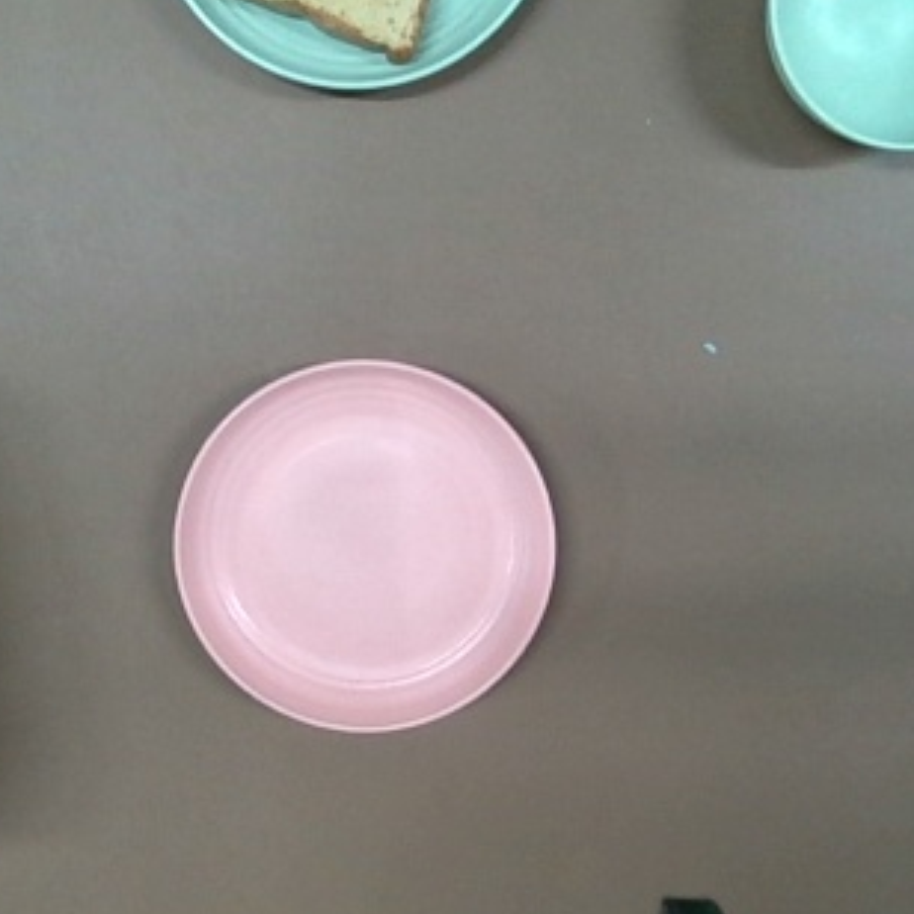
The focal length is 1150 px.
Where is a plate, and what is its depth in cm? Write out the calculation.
Position in the image: (366, 520)
Edge pixels: (176, 546), (553, 546)
Size in pixels = 553 - 176 = 377 px
Actual size ~ 20.0 cm
Depth = focal length * actual size / size in pixels = 1150 * 20.0 / 377 = 61.0 cm
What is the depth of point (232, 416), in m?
0.596
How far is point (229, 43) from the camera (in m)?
0.557
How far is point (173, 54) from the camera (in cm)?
57.4
